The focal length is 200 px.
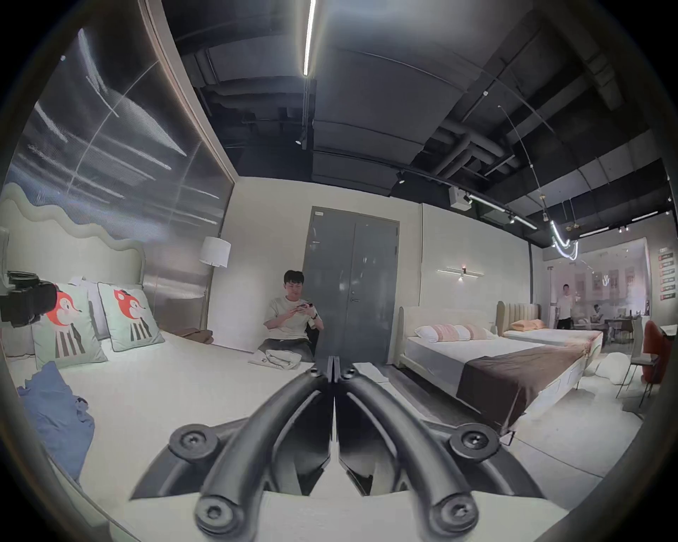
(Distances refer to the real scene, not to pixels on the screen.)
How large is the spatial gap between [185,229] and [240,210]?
44.87 inches

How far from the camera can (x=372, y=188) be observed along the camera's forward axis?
308.1 cm

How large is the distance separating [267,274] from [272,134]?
8.527ft

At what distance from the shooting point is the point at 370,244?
3079mm

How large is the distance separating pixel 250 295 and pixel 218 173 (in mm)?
1866

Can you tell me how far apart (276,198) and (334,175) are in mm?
981

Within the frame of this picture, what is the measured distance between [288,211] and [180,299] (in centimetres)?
198.2

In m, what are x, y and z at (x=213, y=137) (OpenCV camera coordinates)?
(-1.577, -1.692, 1.808)

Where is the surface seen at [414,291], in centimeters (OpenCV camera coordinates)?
(121.9, 31.3, 308.4)

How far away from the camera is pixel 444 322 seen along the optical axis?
2.832m

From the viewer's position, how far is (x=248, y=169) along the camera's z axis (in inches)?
116.68

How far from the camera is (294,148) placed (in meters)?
3.117

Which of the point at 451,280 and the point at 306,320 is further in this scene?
the point at 451,280

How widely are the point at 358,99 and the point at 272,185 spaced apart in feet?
6.610

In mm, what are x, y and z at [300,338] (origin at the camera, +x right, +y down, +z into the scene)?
(-337, 585, 1678)

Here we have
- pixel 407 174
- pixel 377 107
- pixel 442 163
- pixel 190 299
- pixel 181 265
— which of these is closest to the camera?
pixel 377 107

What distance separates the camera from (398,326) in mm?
2921

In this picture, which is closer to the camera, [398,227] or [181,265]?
[181,265]

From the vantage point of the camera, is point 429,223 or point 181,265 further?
point 429,223

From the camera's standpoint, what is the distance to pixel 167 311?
5.212 ft

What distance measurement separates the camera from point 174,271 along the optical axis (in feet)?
5.610

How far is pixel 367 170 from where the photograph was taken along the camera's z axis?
265.7cm

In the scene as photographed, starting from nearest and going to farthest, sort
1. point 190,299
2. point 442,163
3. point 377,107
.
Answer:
point 377,107 < point 190,299 < point 442,163
